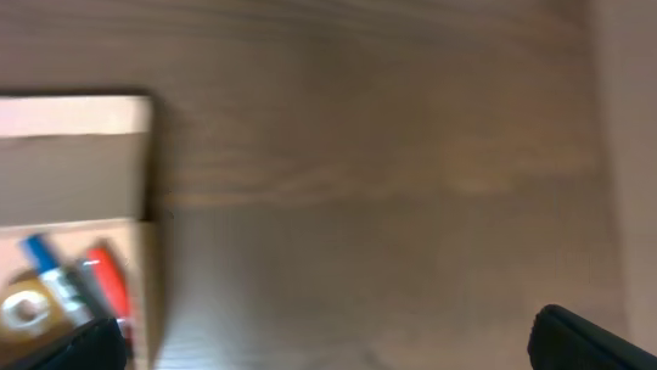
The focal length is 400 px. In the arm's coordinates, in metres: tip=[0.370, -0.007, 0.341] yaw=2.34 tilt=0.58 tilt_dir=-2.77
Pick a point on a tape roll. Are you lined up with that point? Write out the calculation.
Tape roll: at (26, 314)
Spot straight below the gripper: (238, 265)
Error right in the image ~ -0.204 m
Error up in the image ~ -0.045 m
Image right, in the arm's axes = (cos(yaw), sin(yaw)) = (cos(2.34), sin(2.34)) = (-0.696, 0.718)
Image up, in the arm's axes = (-sin(yaw), cos(yaw)) = (-0.718, -0.696)
Move = error right * image right + error up * image up = -0.204 * (-0.696, 0.718) + (-0.045) * (-0.718, -0.696) = (0.174, -0.115) m
Goal = tip + move = (0.370, -0.007) + (0.174, -0.115) = (0.544, -0.122) m
Distance to move = sqrt(0.174**2 + (-0.115)**2) = 0.209 m
Lined up (within 0.02 m)? 0.209 >= 0.02, so no
